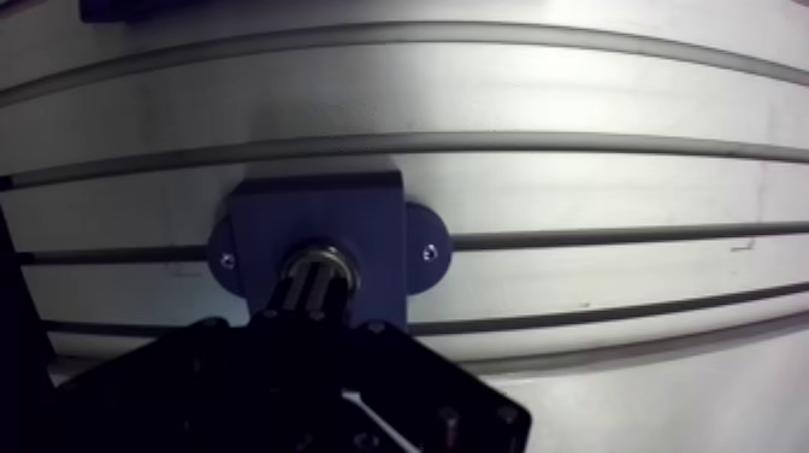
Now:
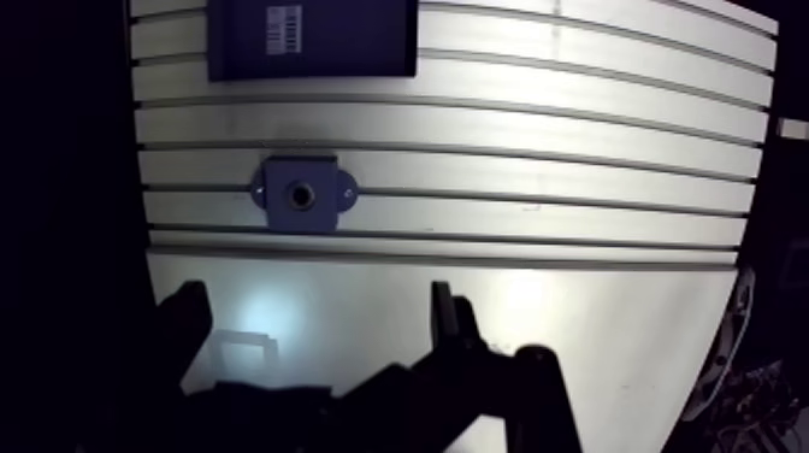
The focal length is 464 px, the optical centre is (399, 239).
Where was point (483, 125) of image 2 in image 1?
[688, 96]
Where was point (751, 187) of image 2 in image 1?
out of view
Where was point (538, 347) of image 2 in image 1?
moved
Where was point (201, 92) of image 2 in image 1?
[88, 54]
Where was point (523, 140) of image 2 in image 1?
[743, 125]
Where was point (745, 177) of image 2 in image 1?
out of view
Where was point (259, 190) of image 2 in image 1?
[226, 259]
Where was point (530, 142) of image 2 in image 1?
[752, 129]
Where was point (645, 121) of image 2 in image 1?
out of view
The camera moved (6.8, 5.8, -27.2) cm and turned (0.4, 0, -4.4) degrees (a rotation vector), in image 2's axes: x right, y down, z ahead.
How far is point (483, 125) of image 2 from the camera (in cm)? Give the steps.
In image 1: (688, 96)
Lens distortion: too large to triangulate
Depth ≈ 47.0 cm
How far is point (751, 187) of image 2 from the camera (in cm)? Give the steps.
In image 1: out of view, so can't triangulate
Depth ≈ 49.2 cm
